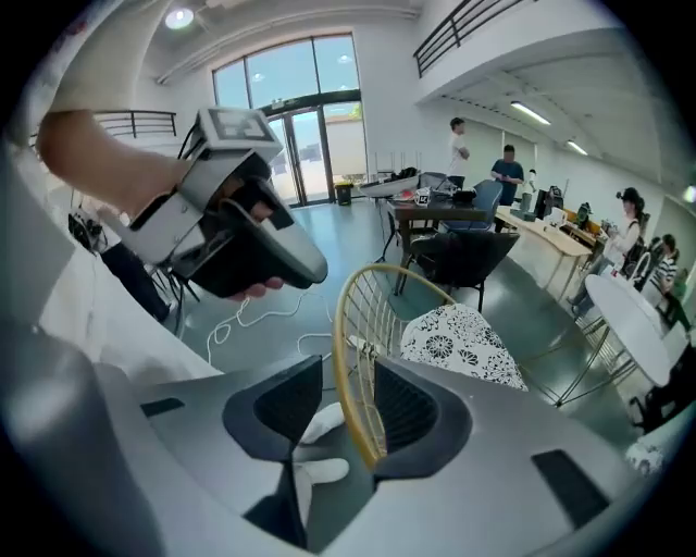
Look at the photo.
Input: Between the dark chair at pixel (462, 256) and the surface at (445, 188), what's the distance?
Output: ~753 millimetres
Input: For this image, determine the depth of the surface at (444, 214).
Output: ~818 millimetres
Input: Depth to the dark chair at pixel (462, 256), please.
Output: ~505 millimetres
Input: Find which of the surface at (350, 148) and the surface at (402, 258) lies farther from the camera.
Output: the surface at (350, 148)
